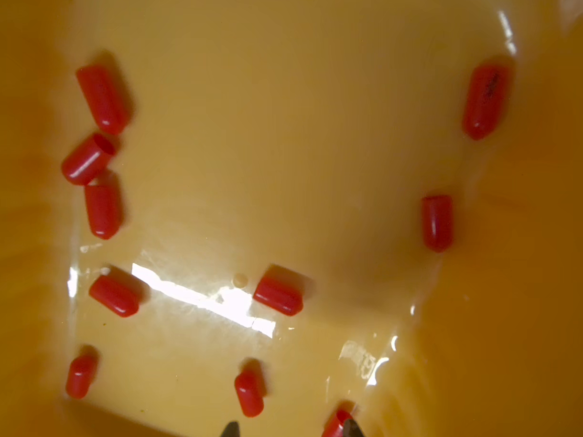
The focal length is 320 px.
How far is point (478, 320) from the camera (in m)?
0.099
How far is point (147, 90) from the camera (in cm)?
10.4
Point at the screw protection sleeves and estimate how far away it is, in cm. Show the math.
Position in the image: (278, 297)
Opposite edges: (257, 285), (302, 307)
Apparent size = √((302 − 257)² + (307 − 285)²) = 50 px
Physical size ≈ 1.9 cm
Distance = focal length × physical size / apparent size = 320 × 1.9 / 50 = 12.2 cm
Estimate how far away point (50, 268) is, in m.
0.123
